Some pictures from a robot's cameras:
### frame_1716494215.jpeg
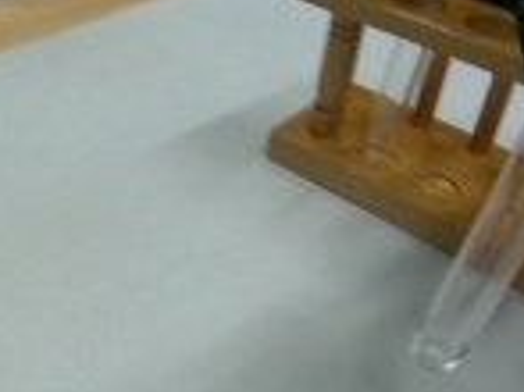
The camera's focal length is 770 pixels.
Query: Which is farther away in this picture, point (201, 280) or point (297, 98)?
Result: Point (297, 98) is further.
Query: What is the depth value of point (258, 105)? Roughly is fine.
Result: 40 centimetres.
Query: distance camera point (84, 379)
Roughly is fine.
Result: Estimated at 24 centimetres.
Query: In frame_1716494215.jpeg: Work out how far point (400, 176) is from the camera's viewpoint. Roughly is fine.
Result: 33 centimetres or so.
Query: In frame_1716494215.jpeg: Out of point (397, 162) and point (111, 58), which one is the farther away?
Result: The farther one is point (111, 58).
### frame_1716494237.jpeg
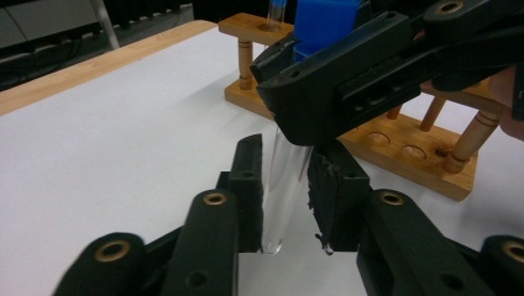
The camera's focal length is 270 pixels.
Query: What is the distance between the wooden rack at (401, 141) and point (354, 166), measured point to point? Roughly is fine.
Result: I'd say 19 centimetres.
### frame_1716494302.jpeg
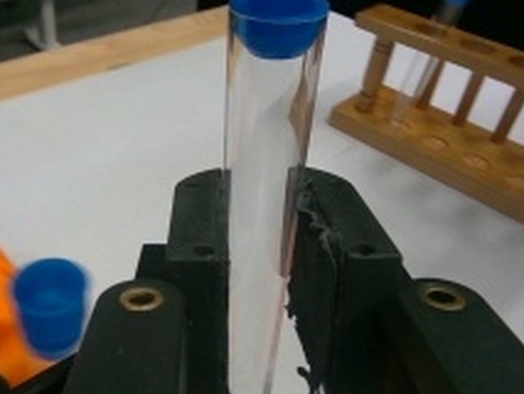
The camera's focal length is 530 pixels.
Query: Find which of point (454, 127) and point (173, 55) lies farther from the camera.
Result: I'd go with point (173, 55).
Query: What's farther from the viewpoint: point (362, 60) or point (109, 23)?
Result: I'd go with point (109, 23).
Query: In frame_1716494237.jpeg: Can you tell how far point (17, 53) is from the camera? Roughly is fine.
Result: It's about 157 centimetres away.
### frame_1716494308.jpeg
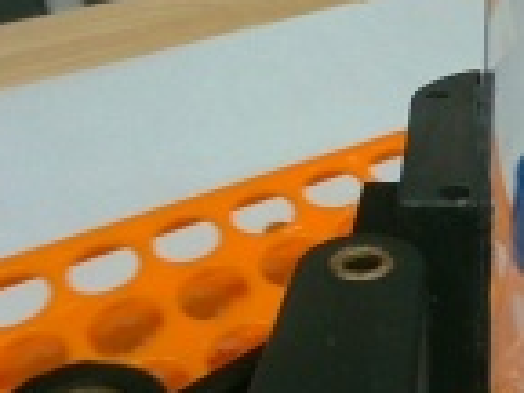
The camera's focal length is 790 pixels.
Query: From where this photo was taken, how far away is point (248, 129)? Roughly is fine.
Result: 35 centimetres, roughly.
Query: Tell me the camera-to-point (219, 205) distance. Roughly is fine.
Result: About 24 centimetres from the camera.
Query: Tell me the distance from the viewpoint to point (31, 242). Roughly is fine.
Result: I'd say 31 centimetres.
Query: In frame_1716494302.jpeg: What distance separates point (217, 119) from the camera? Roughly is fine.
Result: About 39 centimetres.
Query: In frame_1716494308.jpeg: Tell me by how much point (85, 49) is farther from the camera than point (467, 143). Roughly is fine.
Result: Around 36 centimetres deeper.
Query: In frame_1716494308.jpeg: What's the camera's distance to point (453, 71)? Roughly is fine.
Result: 37 centimetres.
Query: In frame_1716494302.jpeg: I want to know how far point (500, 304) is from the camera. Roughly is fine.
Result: That's 29 centimetres.
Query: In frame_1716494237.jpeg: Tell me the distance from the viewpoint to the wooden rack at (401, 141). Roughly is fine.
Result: The depth is 24 centimetres.
